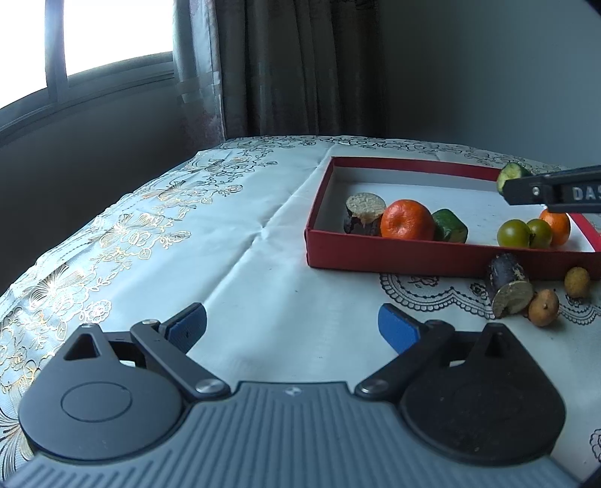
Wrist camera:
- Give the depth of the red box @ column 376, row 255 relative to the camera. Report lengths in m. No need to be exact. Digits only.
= 0.20
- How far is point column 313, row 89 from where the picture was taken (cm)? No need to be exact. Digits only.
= 83
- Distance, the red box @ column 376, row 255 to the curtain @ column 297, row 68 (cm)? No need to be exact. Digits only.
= 78
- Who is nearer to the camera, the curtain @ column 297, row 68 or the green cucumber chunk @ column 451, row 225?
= green cucumber chunk
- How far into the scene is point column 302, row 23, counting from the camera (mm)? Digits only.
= 696
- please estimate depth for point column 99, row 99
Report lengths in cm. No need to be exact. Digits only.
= 56
